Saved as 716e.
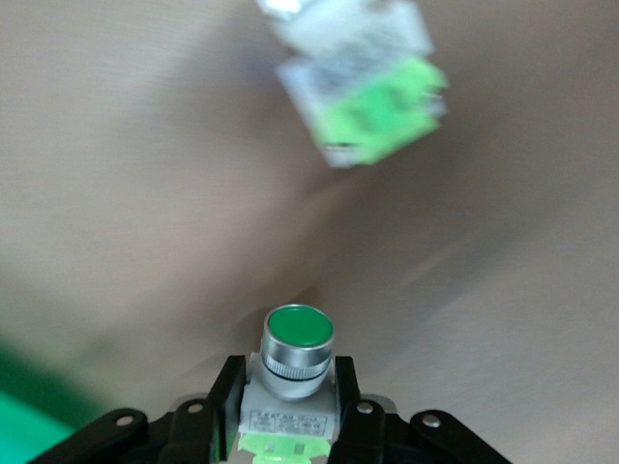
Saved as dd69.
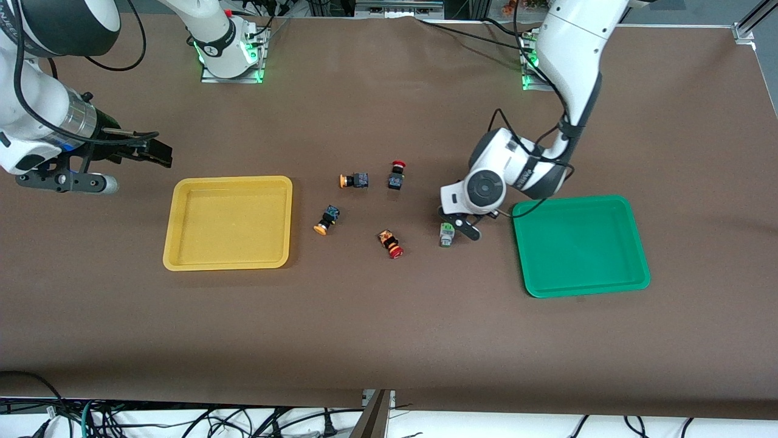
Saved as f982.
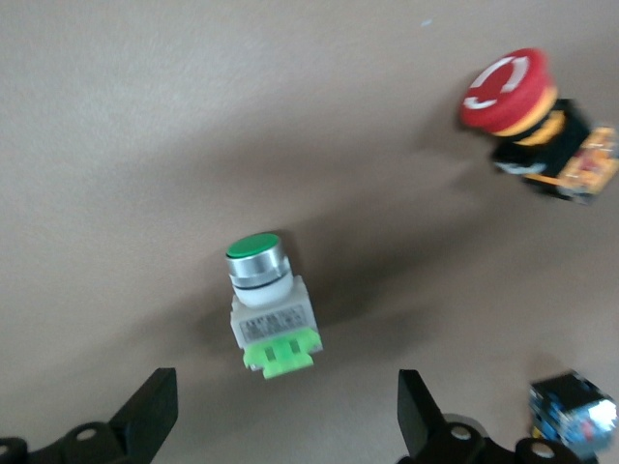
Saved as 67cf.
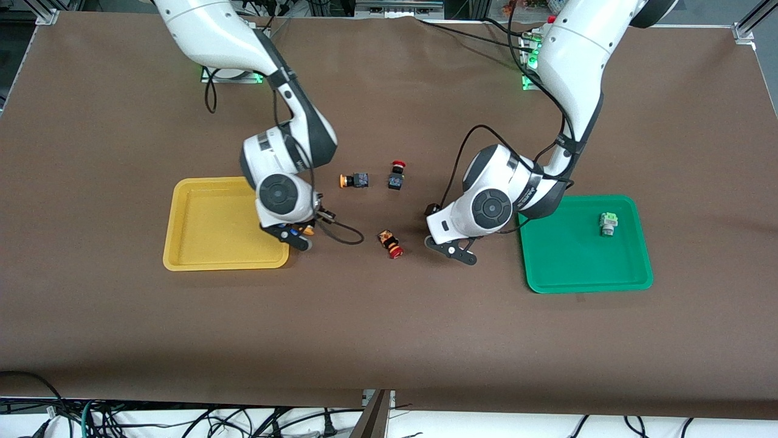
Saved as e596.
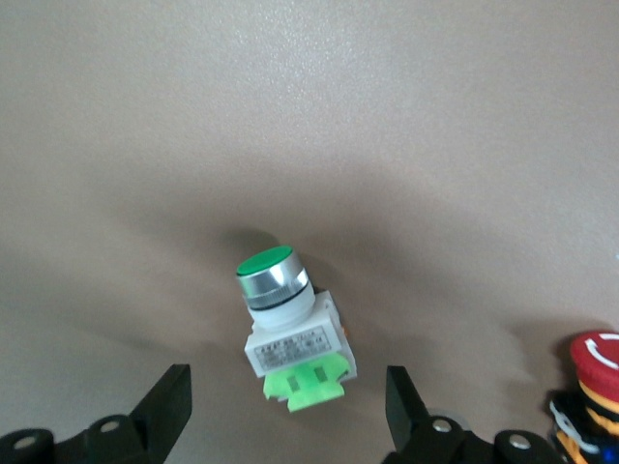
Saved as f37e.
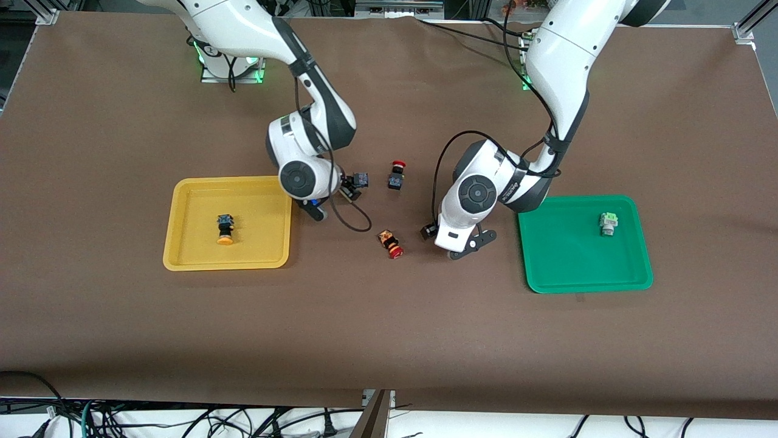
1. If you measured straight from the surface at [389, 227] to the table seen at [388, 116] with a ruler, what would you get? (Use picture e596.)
0.046 metres
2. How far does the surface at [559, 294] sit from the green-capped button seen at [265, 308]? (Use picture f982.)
0.183 metres
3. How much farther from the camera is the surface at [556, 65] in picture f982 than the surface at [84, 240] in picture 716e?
0.043 metres
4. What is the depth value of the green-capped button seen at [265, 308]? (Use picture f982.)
0.169 metres
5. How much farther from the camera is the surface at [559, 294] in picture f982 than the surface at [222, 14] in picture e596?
0.086 metres
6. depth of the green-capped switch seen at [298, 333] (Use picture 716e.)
0.132 metres
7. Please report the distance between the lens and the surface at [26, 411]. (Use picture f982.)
0.191 metres
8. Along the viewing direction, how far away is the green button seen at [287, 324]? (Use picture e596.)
0.147 metres
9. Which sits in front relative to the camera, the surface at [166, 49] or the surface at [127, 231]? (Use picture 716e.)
the surface at [166, 49]
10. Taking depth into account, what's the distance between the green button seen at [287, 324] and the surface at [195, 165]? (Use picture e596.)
0.076 metres
